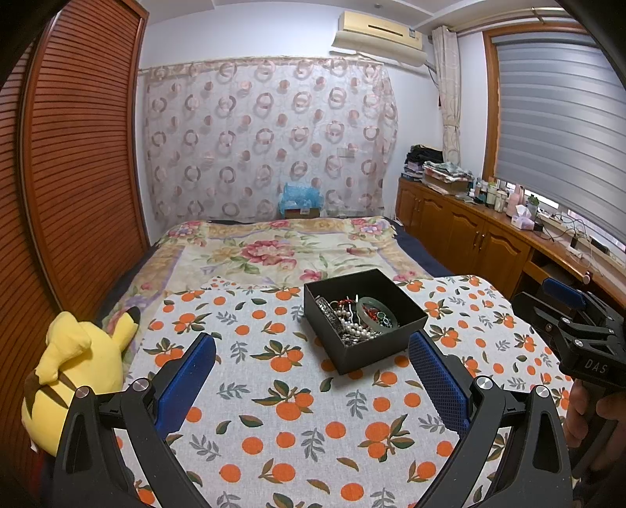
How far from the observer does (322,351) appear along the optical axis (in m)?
0.305

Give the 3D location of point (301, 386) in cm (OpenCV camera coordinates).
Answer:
(-1.3, 14.1, 25.6)

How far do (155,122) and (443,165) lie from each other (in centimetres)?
245.5

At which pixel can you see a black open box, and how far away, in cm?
[387,344], 27.2 cm

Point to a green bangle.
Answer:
[377, 311]

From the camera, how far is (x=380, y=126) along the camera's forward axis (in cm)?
187.9

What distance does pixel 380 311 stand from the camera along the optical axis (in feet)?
1.197

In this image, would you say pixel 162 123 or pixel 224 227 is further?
pixel 162 123

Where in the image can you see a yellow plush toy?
(78,363)

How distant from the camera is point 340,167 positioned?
204.1 cm

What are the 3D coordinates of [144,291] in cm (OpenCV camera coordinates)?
(-60.8, 9.1, 71.5)

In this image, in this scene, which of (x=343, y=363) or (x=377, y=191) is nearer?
(x=343, y=363)

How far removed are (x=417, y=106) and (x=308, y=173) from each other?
130.4 centimetres

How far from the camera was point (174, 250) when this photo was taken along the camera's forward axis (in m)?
1.060

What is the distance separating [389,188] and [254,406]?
2337 millimetres

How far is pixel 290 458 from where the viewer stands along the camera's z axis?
17.8 cm

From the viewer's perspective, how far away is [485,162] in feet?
4.862

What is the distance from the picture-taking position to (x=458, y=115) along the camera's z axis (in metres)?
1.566

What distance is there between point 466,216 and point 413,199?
0.688 m

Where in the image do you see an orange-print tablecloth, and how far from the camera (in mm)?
(297, 421), 216 mm

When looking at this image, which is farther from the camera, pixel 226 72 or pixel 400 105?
pixel 400 105

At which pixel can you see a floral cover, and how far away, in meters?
[273,250], 1.180 meters
